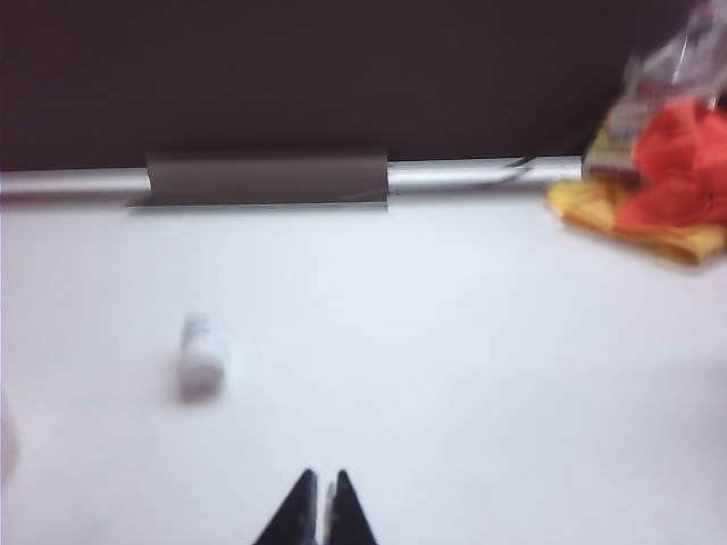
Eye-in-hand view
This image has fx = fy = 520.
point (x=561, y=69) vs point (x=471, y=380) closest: point (x=471, y=380)
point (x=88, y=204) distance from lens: 77.2 cm
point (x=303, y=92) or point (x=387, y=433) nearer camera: point (x=387, y=433)
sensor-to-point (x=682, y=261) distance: 52.7 cm
